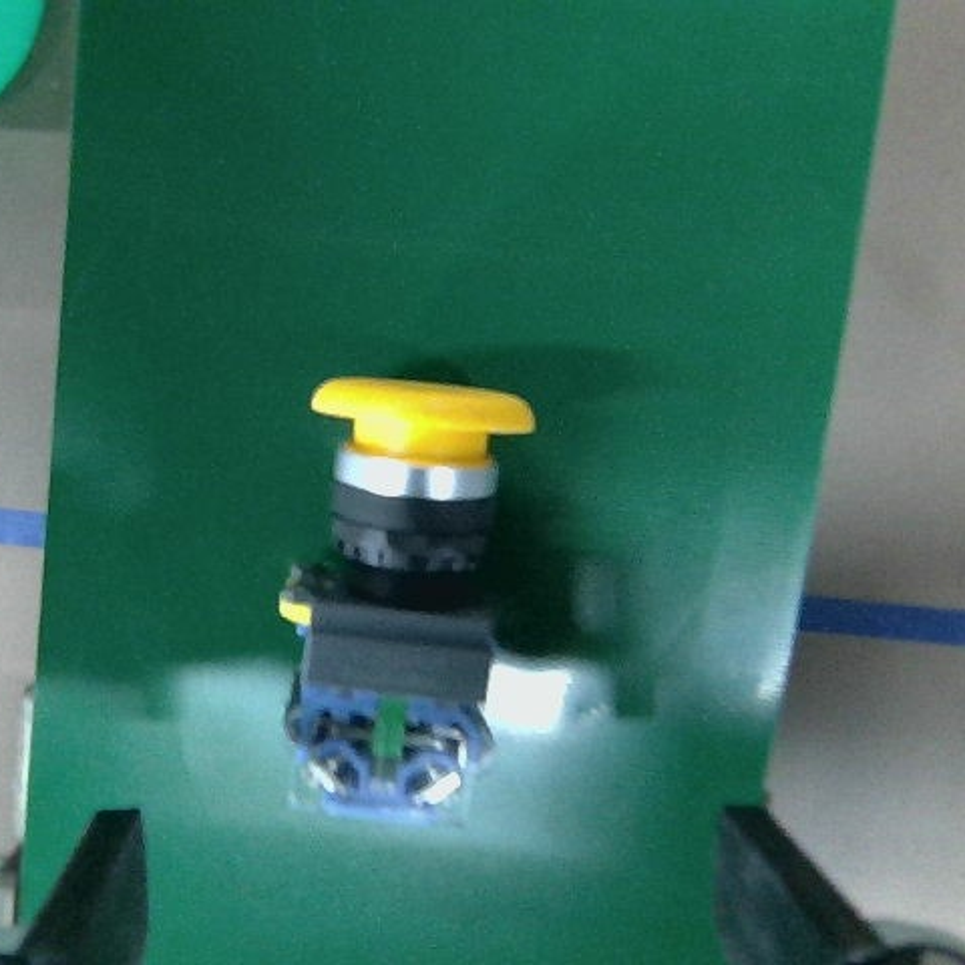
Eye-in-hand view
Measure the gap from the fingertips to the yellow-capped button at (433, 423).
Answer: 6.8 centimetres
